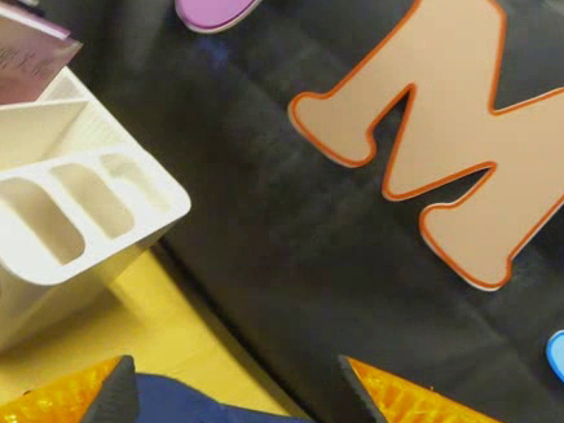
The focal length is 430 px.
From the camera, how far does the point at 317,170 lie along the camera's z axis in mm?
530

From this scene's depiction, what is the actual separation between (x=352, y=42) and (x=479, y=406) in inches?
23.23

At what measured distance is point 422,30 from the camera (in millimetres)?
442

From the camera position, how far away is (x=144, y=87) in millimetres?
597

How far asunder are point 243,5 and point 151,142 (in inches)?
10.97

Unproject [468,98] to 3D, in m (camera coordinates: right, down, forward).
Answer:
(0.223, -0.145, 0.436)

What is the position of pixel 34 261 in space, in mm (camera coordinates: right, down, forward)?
(-161, 40, 235)

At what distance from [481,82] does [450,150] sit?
10.2cm

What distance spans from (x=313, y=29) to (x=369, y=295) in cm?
40.6

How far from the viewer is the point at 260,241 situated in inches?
22.65

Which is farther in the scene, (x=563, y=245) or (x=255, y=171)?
(x=255, y=171)

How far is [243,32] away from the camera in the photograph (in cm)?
53.8

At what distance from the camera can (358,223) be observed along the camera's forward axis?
51.8cm

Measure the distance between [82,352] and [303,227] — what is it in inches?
12.83

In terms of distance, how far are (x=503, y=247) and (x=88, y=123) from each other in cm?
53.6

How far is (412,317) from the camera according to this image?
506 millimetres

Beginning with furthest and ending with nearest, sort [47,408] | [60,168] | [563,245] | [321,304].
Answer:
[321,304] > [563,245] > [60,168] > [47,408]

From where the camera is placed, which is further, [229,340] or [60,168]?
[229,340]

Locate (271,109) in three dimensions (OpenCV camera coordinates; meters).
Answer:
(-0.014, -0.156, 0.544)

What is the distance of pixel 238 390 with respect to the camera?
531mm

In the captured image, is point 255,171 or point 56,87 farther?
point 255,171

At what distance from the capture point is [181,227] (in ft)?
2.07

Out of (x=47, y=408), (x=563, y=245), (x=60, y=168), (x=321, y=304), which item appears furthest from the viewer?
(x=321, y=304)
